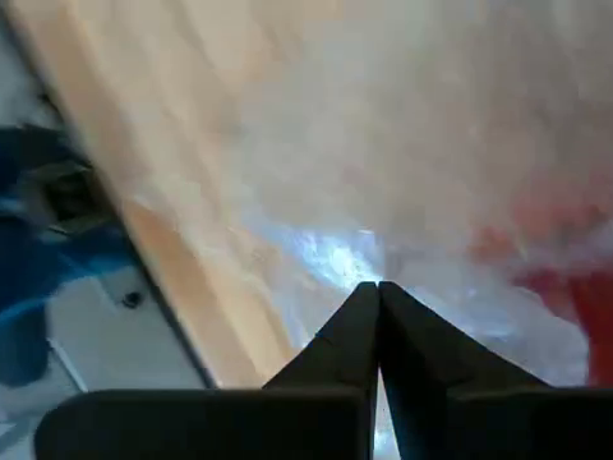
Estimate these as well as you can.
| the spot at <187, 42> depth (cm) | 24.3 |
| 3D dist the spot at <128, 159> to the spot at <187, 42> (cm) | 9.3 |
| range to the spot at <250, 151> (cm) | 25.2 |
